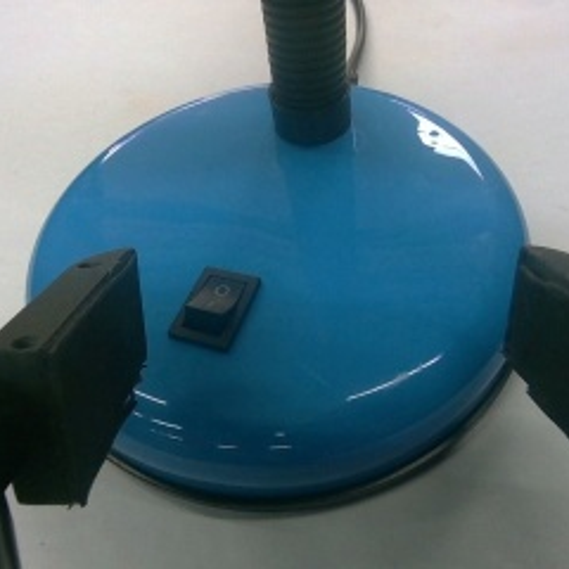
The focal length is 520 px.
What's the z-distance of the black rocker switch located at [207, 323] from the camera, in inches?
5 inches
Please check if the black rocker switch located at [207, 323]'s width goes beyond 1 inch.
No
